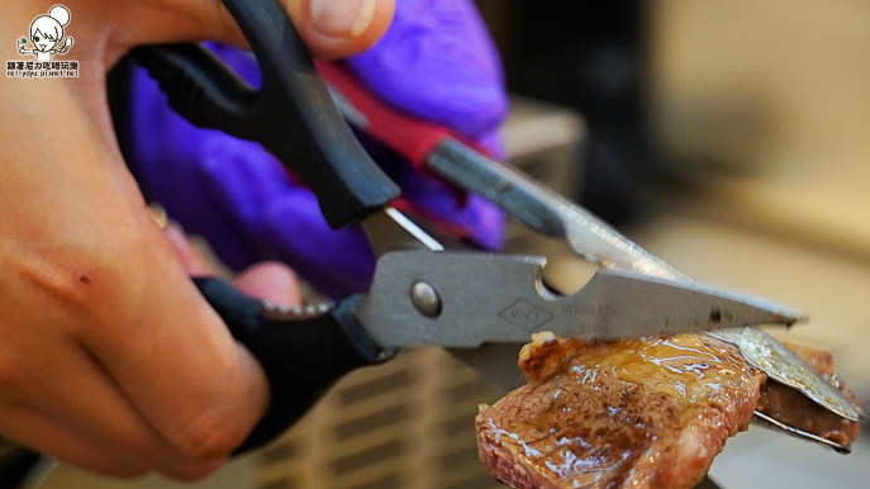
Whats the length of the metal scissor blade at (532, 308)
Answer in inches. Leave out the unit.
Answer:
3.5
Before I do anything, I need to know how wide the black scissor handle at (293, 351) is. Answer in inches. Leave out the unit.
Answer:
1.6
How far should the jaws open to grab the metal scissor blade at (532, 308) (inches)? Leave out the unit.
Answer:
0.7
